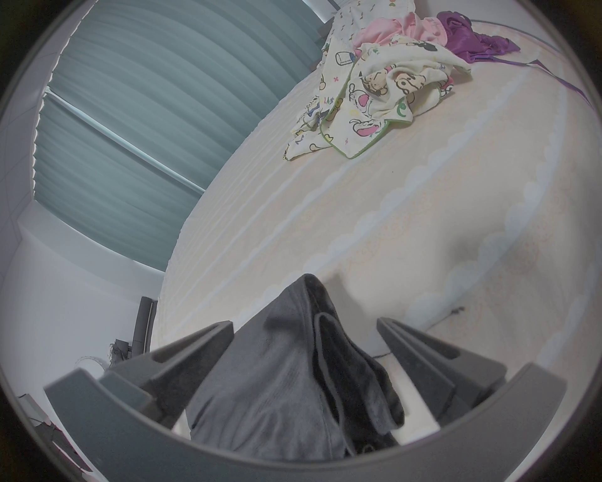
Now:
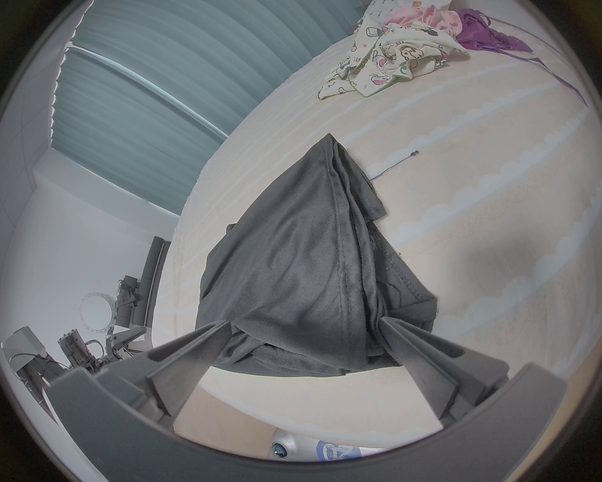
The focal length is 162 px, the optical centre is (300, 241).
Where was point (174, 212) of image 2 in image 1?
[159, 269]
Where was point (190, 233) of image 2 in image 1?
[170, 317]
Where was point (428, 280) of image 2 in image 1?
out of view
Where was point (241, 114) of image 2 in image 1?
[216, 166]
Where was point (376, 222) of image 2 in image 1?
[388, 429]
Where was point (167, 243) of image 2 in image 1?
[155, 303]
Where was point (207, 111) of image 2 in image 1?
[181, 167]
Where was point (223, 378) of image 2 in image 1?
out of view
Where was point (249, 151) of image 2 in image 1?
[217, 226]
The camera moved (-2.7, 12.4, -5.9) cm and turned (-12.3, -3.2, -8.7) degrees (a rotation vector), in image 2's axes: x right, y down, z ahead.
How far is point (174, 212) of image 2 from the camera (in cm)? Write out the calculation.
Same point in image 1: (159, 269)
Lens distortion: too large to triangulate
Depth ~ 209.6 cm
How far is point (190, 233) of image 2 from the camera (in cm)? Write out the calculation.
Same point in image 1: (170, 317)
Lens distortion: too large to triangulate
Depth ~ 57.2 cm
